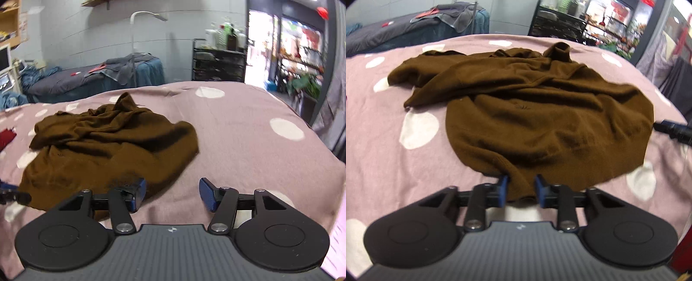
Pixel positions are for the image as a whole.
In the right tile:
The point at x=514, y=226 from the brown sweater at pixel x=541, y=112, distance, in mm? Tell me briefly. Best guess: 149 mm.
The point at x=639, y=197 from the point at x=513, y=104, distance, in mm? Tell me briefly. Best guess: 204 mm.
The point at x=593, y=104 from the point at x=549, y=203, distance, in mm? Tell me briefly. Best guess: 174 mm.
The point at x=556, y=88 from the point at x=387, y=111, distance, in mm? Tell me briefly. Best guess: 275 mm.
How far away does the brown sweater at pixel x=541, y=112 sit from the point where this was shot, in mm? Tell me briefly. 191 mm, roughly.
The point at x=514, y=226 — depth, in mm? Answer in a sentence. The depth is 61 mm.
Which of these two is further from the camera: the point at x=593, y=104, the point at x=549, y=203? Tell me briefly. The point at x=593, y=104, by depth.
